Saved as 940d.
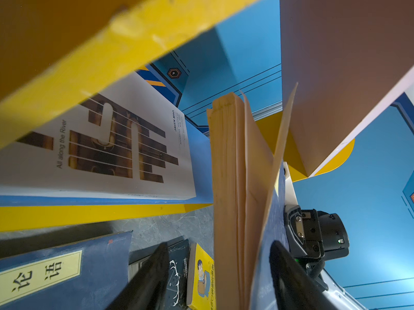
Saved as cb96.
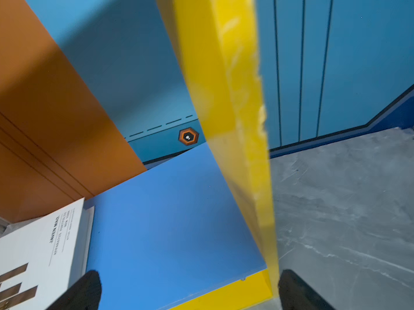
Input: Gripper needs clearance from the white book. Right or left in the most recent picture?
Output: right
